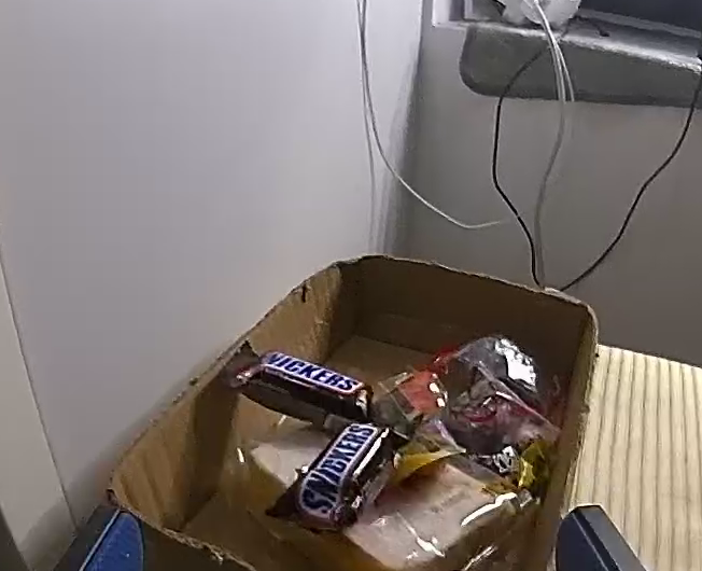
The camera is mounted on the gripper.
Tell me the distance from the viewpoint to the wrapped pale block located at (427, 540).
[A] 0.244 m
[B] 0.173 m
[A] 0.244 m
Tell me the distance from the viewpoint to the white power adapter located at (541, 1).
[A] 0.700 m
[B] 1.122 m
[A] 0.700 m
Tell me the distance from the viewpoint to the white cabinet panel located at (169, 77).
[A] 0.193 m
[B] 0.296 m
[B] 0.296 m
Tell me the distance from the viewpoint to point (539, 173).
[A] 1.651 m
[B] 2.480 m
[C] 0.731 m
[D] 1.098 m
[C] 0.731 m
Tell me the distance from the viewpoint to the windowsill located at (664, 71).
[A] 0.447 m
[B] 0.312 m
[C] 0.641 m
[C] 0.641 m
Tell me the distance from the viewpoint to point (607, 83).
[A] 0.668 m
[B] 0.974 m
[A] 0.668 m
